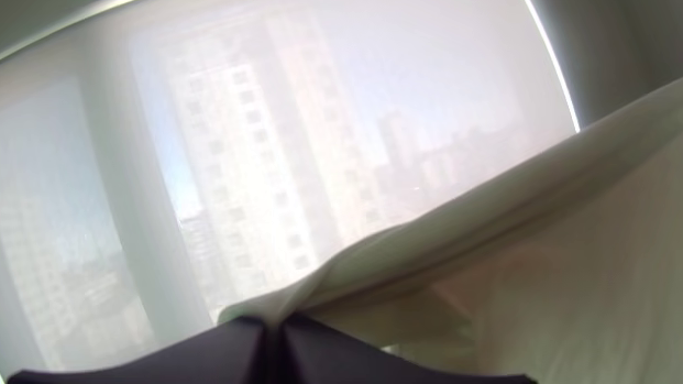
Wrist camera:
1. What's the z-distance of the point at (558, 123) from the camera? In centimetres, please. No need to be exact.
101 cm
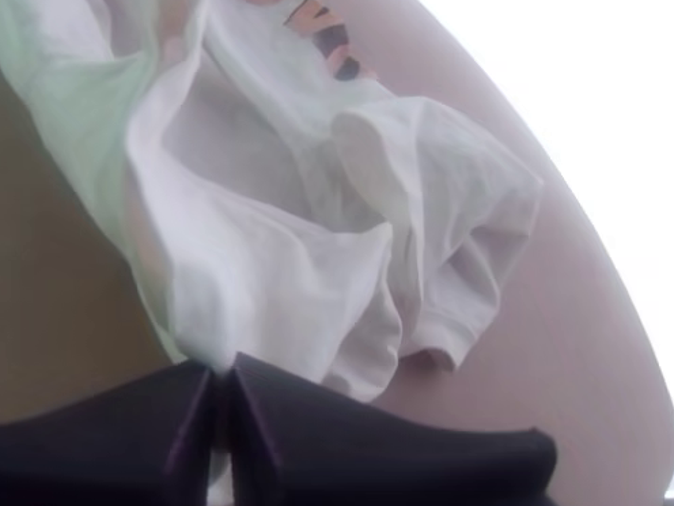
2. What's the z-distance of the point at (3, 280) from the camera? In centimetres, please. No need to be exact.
20 cm
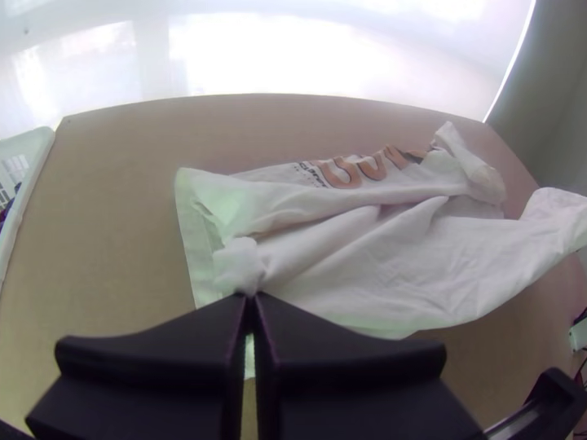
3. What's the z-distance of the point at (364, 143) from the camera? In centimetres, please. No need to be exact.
48 cm
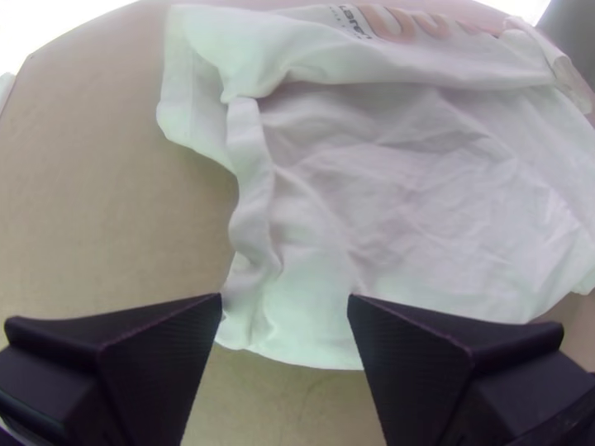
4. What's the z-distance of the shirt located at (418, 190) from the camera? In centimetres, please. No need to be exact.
16 cm
